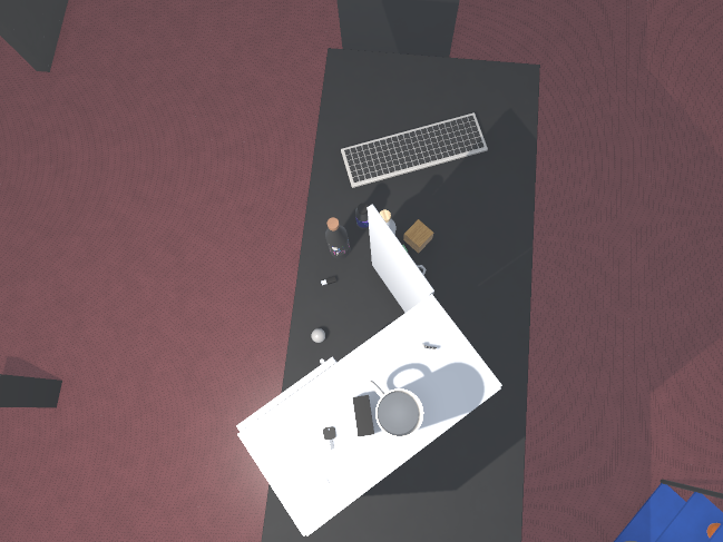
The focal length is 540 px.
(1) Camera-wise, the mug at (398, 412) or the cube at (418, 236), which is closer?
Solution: In this photo, of the mug at (398, 412) and the cube at (418, 236), the one closer to the camera is the mug.
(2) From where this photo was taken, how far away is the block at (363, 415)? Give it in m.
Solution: The distance between the lens and the block at (363, 415) is 1.03 meters.
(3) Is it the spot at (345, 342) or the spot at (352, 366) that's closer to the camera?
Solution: Of the two, the spot at (345, 342) and the spot at (352, 366), the one nearest the camera is the spot at (352, 366).
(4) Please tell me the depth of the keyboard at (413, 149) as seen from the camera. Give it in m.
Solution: Along the camera's viewing axis, the keyboard at (413, 149) is 1.68 meters out.
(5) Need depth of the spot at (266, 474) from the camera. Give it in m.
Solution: From the lens, the spot at (266, 474) is about 1.03 meters away.
